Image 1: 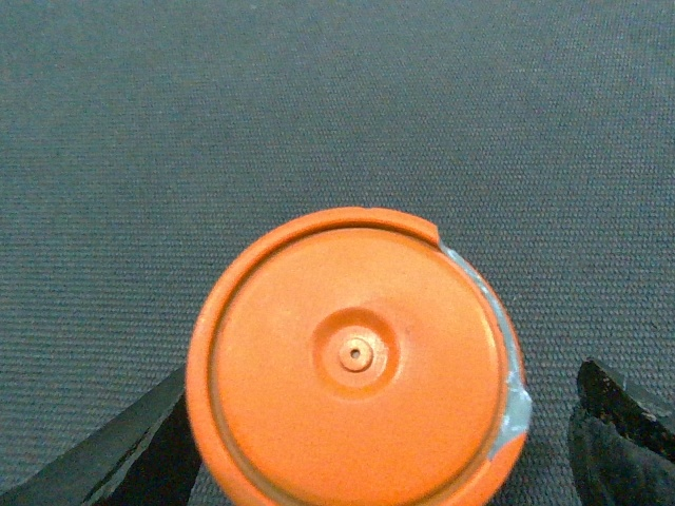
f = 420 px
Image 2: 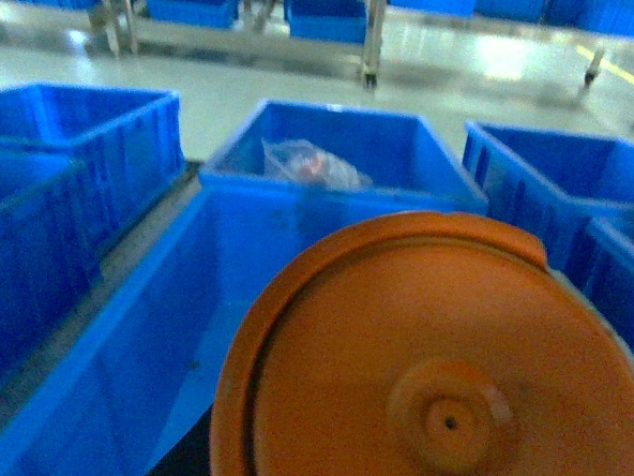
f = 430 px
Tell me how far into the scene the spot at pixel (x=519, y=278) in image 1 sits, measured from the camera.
13.4cm.
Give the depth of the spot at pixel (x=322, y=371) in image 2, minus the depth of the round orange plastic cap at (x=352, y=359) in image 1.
2.9cm.
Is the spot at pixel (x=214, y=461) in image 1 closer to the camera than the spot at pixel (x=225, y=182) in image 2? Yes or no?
Yes.
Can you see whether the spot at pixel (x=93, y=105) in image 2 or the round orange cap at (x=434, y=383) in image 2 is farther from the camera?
The spot at pixel (x=93, y=105) in image 2.
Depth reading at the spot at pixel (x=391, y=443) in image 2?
8.9cm.
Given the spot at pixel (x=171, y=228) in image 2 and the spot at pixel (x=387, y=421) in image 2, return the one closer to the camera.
The spot at pixel (x=387, y=421) in image 2.
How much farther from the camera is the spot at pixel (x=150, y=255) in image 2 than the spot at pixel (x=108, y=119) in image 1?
16.9cm.
